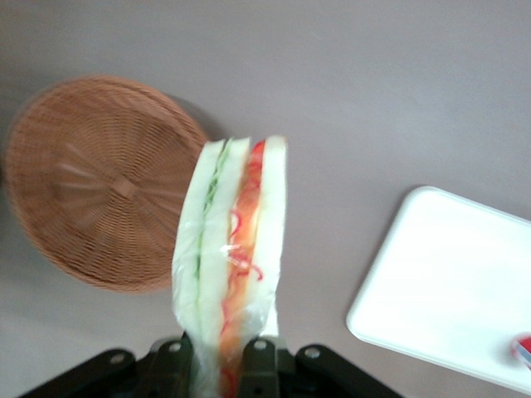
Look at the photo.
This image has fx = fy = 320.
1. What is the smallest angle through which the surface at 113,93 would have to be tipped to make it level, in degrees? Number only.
36
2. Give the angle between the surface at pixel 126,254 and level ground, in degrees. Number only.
23
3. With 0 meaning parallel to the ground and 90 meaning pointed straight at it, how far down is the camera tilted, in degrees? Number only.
75
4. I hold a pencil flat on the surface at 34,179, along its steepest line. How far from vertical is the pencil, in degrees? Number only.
53
